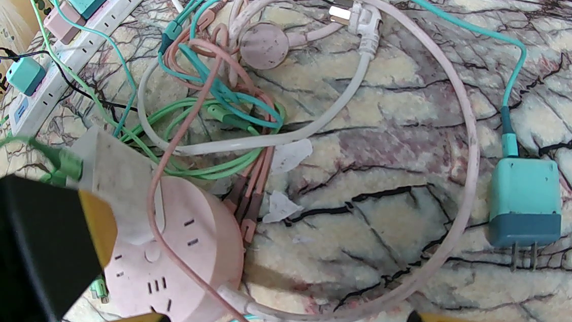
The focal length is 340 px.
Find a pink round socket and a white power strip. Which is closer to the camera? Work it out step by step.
Pink round socket: at (265, 41), depth ≈ 24.5 cm
White power strip: at (28, 112), depth ≈ 32.2 cm
Comparison: 24.5 < 32.2
Closer to the camera: pink round socket
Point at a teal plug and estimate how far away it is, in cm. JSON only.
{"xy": [524, 198], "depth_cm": 14.4}
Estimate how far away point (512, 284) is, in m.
0.148
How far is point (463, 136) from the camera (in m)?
0.194
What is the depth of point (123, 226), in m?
0.170
